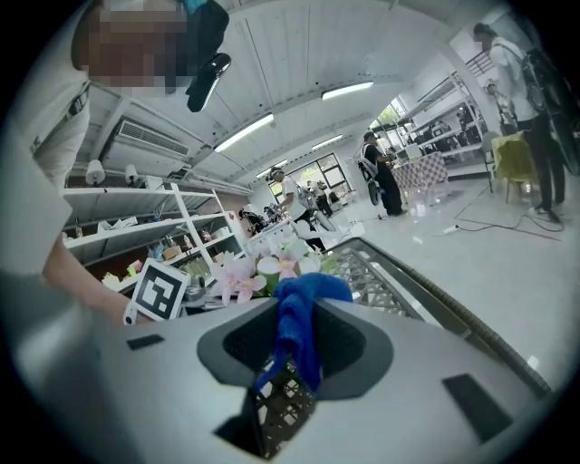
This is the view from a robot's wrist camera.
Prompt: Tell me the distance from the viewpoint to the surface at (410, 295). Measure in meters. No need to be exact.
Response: 0.17 meters.

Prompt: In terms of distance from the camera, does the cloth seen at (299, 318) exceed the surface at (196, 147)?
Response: Nope.

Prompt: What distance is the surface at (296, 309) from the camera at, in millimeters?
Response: It's about 83 millimeters away.

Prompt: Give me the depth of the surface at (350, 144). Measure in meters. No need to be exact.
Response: Roughly 4.43 meters from the viewpoint.

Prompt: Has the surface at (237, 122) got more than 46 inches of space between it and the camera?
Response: Yep.

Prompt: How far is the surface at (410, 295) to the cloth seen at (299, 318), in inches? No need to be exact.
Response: Around 9 inches, point to point.

